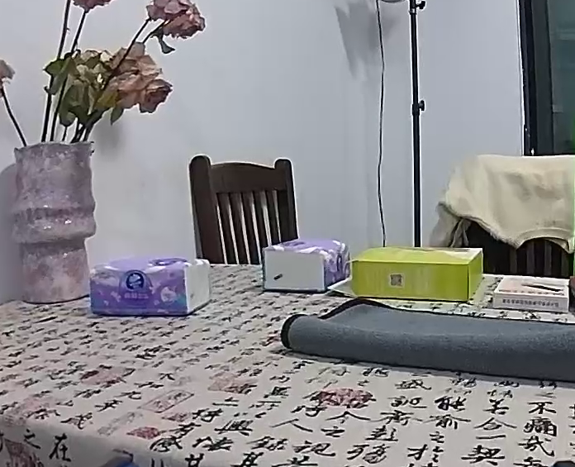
### Which is at a greater distance from the camera, the surface at 235,6 or the surface at 103,360?
the surface at 235,6

### Please report the distance between the lens and the surface at 251,70. Report lengths in feet.
5.3 feet

### Tell me the distance from the camera to the surface at 412,271. Report lengths in feet.
2.7 feet

